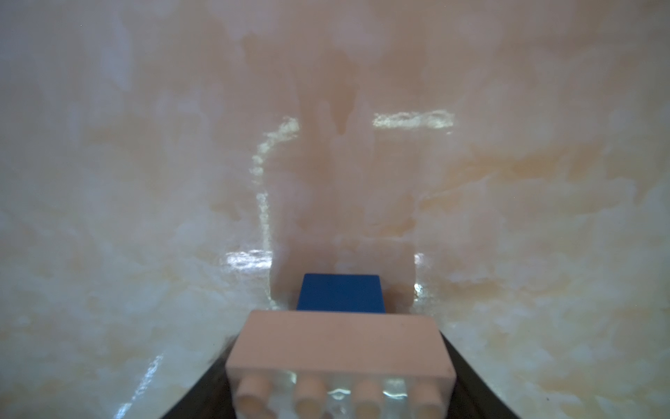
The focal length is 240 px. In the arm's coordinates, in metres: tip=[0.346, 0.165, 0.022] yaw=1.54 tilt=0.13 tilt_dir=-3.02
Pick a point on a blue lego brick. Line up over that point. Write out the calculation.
Blue lego brick: pixel (329, 293)
Spot straight below the gripper: (335, 314)
Gap right in the image ≈ -0.003 m
Gap up in the image ≈ 0.019 m
Image right, in the arm's axes = (cos(yaw), sin(yaw)) = (cos(1.54), sin(1.54)) = (0.031, 1.000)
Image up, in the arm's axes = (-sin(yaw), cos(yaw)) = (-1.000, 0.031)
Move = gap right · image right + gap up · image up = -0.003 · (0.031, 1.000) + 0.019 · (-1.000, 0.031) = (-0.019, -0.002) m
Goal = tip + move = (0.346, 0.165) + (-0.019, -0.002) = (0.327, 0.163) m
Length of the move = √((-0.019)² + (-0.002)²) = 0.019 m
Lined up already (within 0.02 m)? 0.019 < 0.02, so yes
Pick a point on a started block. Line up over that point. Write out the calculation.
Started block: pixel (312, 364)
Spot straight below the gripper: (335, 314)
Gap right in the image ≈ -0.006 m
Gap up in the image ≈ 0.024 m, after correcting for the viewing angle (in raw pixels, the point is below the landing spot)
Image right, in the arm's axes = (cos(yaw), sin(yaw)) = (cos(1.54), sin(1.54)) = (0.031, 1.000)
Image up, in the arm's axes = (-sin(yaw), cos(yaw)) = (-1.000, 0.031)
Move = gap right · image right + gap up · image up = -0.006 · (0.031, 1.000) + 0.024 · (-1.000, 0.031) = (-0.024, -0.005) m
Goal = tip + move = (0.346, 0.165) + (-0.024, -0.005) = (0.322, 0.160) m
Length of the move = √((-0.024)² + (-0.005)²) = 0.025 m
Lined up already (within 0.02 m)? 0.025 ≥ 0.02, so no
